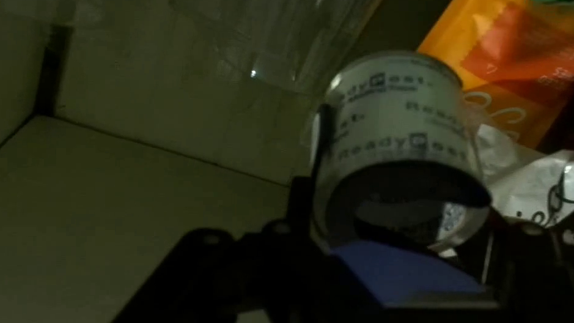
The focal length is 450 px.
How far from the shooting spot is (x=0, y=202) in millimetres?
316

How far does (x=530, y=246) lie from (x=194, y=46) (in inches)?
14.06

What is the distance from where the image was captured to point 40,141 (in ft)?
1.295

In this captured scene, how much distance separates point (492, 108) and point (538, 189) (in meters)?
0.067

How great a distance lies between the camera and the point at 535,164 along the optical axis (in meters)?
0.239

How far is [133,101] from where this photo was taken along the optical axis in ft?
1.440

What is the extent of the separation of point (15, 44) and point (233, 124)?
0.197 metres

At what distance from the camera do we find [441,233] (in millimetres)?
143

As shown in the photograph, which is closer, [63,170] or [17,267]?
[17,267]

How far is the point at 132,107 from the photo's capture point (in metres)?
0.442

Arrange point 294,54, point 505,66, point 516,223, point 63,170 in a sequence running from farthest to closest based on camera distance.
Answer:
point 63,170 > point 505,66 > point 294,54 > point 516,223

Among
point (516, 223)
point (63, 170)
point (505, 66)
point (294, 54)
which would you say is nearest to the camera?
point (516, 223)

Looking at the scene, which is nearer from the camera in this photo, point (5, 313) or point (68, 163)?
point (5, 313)

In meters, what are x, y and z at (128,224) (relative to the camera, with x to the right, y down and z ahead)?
(-0.123, 0.048, 0.349)

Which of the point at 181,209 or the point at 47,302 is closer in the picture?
the point at 47,302

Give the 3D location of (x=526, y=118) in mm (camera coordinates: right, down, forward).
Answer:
(157, -28, 292)

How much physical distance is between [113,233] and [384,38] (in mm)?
275

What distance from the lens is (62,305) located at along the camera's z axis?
0.266 meters

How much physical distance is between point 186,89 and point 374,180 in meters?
0.340

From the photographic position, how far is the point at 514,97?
0.281 m

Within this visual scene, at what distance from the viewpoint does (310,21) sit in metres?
0.235

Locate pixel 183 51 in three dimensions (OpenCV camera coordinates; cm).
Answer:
(-9.5, -10.1, 41.3)

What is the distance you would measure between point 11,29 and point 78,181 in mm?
123
